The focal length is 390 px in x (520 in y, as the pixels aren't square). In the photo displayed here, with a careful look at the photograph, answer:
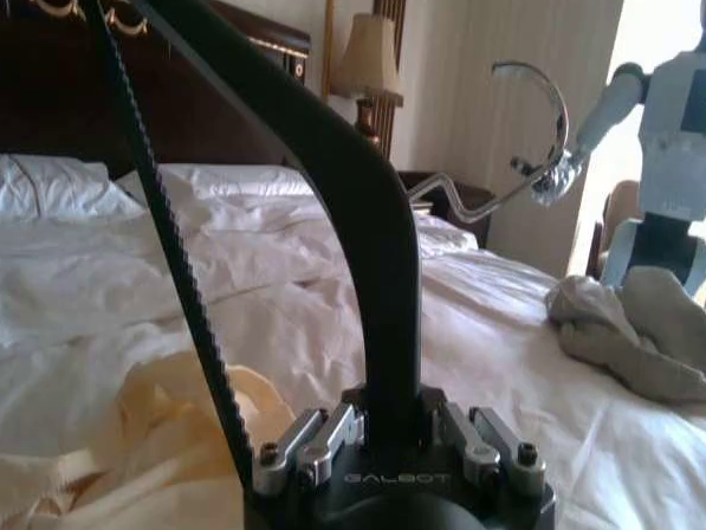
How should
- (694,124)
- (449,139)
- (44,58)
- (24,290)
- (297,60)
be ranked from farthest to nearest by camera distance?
(449,139) > (297,60) > (44,58) > (694,124) > (24,290)

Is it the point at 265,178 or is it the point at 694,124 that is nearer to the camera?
the point at 694,124

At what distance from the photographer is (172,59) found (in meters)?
1.580

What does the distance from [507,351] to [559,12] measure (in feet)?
9.327

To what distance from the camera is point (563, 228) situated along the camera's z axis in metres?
2.846

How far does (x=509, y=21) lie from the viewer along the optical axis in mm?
3028

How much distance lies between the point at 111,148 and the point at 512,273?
149.7cm

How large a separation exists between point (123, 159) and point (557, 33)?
292.4 cm

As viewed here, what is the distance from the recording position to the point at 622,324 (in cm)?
76.4

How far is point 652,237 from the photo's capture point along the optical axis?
1247 millimetres

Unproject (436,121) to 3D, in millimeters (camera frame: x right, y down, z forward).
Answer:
(709, -903, 3217)

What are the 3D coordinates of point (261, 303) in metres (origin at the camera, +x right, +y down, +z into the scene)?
(-0.176, 0.057, 0.751)

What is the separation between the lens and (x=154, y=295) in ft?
2.312

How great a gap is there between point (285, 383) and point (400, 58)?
2490mm

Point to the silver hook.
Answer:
[561,111]

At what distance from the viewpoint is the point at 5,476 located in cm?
33.9

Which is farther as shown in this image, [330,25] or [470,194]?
[470,194]

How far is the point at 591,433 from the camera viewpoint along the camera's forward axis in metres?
0.530
